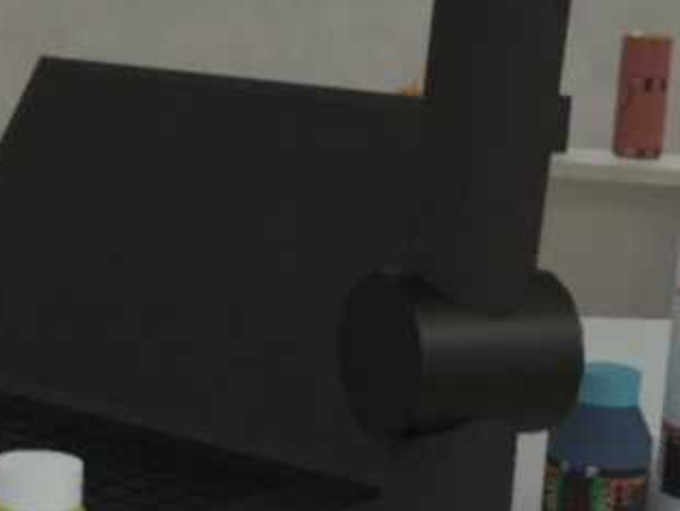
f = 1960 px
Compared with the spot at 637,111, is the laptop at 142,327 closer to the camera?
(1) No
(2) Yes
Answer: (2)
For this image, determine the depth of the spot at 159,446.
(1) 0.503m
(2) 0.252m
(3) 1.000m
(4) 1.991m
Answer: (3)
Compute the depth of the spot at 407,370 in camera coordinates.
(1) 1.276m
(2) 0.355m
(3) 0.673m
(4) 0.188m
Answer: (3)
Depth of the spot at 229,272 from the viewer?
(1) 0.712m
(2) 1.065m
Answer: (2)
Distance from camera to the spot at 313,175: does it exceed 2m?
(1) Yes
(2) No
Answer: (2)
What's the spatial distance between the spot at 637,111 and the laptop at 142,327?
(1) 1.139m
(2) 0.658m
Answer: (1)
At what distance from the camera does the spot at 33,275 appear?
(1) 0.398m
(2) 0.670m
(3) 1.128m
Answer: (3)
From the spot at 320,359, how far is the spot at 33,275?
(1) 0.322m
(2) 0.209m
Answer: (2)
